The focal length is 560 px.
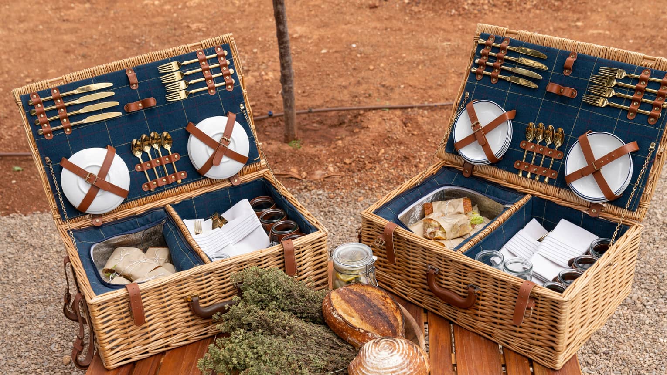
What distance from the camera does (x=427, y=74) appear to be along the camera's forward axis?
226 inches

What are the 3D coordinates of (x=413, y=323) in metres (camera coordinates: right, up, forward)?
(0.29, -0.50, 2.05)

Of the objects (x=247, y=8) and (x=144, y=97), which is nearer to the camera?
(x=144, y=97)

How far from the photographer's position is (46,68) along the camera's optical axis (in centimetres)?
646

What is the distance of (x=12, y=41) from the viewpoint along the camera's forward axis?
23.5 ft

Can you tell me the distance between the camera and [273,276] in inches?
80.2

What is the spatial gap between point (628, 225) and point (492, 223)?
0.58 metres

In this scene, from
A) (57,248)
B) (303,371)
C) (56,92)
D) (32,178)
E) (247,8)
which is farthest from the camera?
(247,8)

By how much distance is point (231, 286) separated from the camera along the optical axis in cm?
229

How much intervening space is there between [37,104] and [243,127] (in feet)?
3.03

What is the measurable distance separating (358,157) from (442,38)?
2.76m

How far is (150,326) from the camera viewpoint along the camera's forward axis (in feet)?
7.14

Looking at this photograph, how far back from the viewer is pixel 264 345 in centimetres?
180

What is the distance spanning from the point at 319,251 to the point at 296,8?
5679 millimetres

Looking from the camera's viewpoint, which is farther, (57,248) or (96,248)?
(57,248)

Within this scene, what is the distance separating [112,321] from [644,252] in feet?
10.3

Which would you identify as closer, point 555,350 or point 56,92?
point 555,350

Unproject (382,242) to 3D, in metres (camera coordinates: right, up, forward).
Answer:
(0.21, -0.24, 2.46)

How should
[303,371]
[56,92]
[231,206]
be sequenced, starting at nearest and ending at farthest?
[303,371] → [56,92] → [231,206]

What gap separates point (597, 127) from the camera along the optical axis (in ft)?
8.24

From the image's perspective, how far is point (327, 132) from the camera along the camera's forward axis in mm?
4867

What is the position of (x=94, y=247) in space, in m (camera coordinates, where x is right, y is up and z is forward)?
(-1.08, -0.27, 2.55)

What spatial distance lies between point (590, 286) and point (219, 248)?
1563 mm
